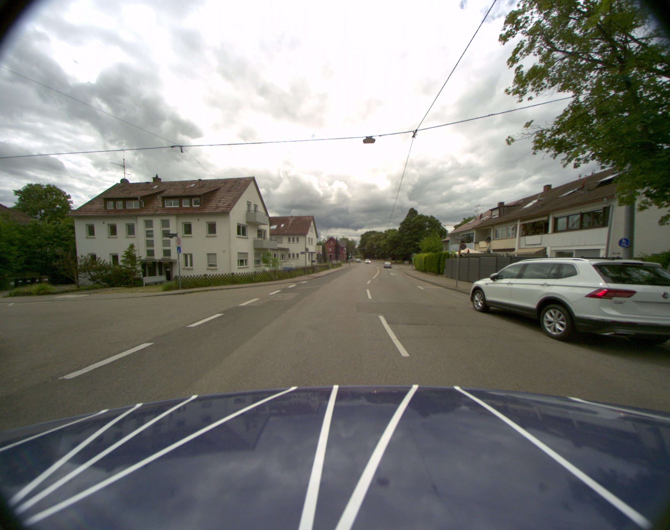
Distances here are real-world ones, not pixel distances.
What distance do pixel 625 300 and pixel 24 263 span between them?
40.3 m

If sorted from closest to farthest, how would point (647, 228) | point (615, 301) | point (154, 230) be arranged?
point (615, 301) < point (647, 228) < point (154, 230)

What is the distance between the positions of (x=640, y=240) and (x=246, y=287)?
24868mm

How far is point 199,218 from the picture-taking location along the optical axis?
2227 cm

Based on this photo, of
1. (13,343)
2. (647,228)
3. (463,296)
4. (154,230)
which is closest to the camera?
(13,343)

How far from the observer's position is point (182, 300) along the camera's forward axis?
1177 centimetres

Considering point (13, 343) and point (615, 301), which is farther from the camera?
point (13, 343)

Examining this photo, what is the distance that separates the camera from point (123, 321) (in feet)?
25.5

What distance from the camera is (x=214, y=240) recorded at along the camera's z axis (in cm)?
2222

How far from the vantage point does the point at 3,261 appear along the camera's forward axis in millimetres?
21012

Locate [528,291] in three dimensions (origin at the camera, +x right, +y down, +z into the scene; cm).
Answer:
(438, 53, 537)

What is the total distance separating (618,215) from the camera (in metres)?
14.4

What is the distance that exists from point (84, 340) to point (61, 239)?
32008 mm

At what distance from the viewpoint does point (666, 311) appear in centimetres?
373

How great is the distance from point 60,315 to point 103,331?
5.06 m

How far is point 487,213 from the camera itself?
36018mm

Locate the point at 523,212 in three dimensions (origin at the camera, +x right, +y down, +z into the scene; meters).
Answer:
(18.33, -5.39, 23.03)

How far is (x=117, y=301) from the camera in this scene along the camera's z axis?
13.0 metres

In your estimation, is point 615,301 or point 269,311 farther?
point 269,311

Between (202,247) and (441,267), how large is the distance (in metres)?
24.0

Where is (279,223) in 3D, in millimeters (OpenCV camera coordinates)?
(-11763, -9083, 48507)

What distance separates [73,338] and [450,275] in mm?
24186
